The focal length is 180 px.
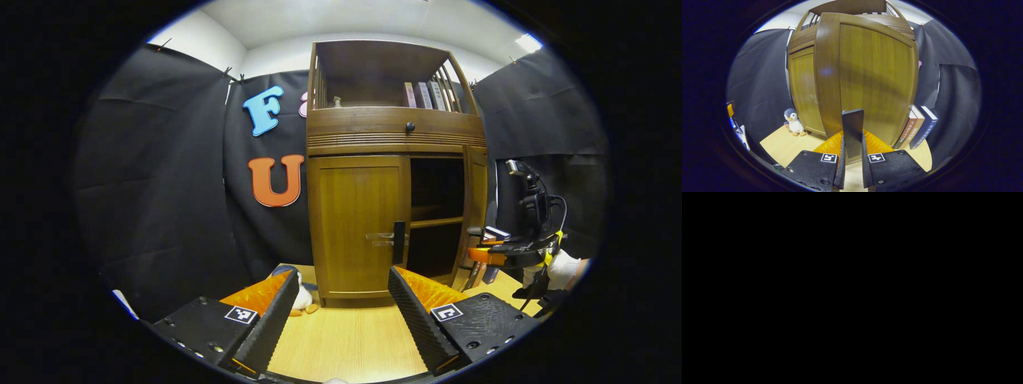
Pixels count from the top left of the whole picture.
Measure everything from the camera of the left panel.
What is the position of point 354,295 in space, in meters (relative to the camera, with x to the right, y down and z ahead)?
(0.040, 0.376, 0.487)

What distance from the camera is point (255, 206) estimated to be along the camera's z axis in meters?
0.88

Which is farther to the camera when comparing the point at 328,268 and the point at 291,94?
the point at 291,94

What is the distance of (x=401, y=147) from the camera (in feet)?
1.38

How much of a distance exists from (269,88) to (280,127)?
31.9 cm

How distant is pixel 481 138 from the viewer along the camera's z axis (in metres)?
0.40

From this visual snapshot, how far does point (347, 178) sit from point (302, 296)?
462 millimetres

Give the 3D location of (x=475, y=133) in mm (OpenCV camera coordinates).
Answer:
(396, -197, 399)

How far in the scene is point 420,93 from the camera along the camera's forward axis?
592mm

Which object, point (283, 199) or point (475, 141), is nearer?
point (475, 141)

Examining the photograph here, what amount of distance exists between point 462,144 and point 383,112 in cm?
24.6

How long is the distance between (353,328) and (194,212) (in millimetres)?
799

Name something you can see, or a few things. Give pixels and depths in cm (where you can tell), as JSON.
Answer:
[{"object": "wooden shoe cabinet", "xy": [393, 136], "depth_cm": 42.1}, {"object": "table", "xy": [348, 342]}, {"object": "black handle", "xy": [399, 241], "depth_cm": 42.8}]

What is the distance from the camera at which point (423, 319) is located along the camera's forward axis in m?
0.06

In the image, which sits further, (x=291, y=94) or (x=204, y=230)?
(x=291, y=94)

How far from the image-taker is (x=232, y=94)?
0.78m

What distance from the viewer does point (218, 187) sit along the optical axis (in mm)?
749

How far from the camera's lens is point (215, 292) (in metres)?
0.59
